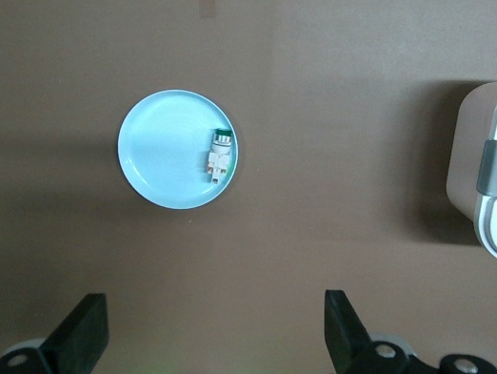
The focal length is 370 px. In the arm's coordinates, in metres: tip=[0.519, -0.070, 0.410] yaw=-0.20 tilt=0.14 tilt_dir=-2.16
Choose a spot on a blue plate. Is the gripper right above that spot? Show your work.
Blue plate: at (167, 132)
Spot straight below the gripper: (248, 141)
Error right in the image ≈ -0.127 m
Error up in the image ≈ 0.017 m
Image right, in the arm's axes = (cos(yaw), sin(yaw)) = (cos(-0.20), sin(-0.20)) = (0.980, -0.199)
Image up, in the arm's axes = (-sin(yaw), cos(yaw)) = (0.199, 0.980)
Move = error right · image right + error up · image up = -0.127 · (0.980, -0.199) + 0.017 · (0.199, 0.980) = (-0.121, 0.042) m
Target = tip + move = (0.519, -0.070) + (-0.121, 0.042) = (0.398, -0.028) m
Distance to move = √((-0.121)² + 0.042²) = 0.128 m
Lined up (within 0.02 m)? 0.128 ≥ 0.02, so no
